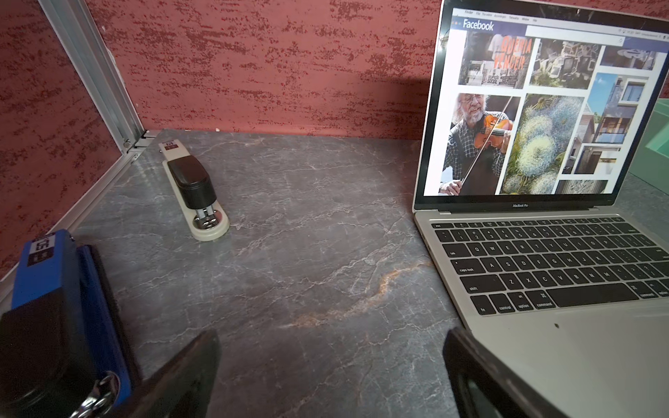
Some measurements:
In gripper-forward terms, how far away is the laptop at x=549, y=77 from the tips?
around 23.1 centimetres
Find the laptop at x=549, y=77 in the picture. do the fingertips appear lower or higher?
lower
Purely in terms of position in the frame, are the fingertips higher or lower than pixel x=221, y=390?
higher
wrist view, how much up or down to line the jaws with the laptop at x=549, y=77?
up by 9.1 centimetres
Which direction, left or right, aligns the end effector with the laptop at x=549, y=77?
right
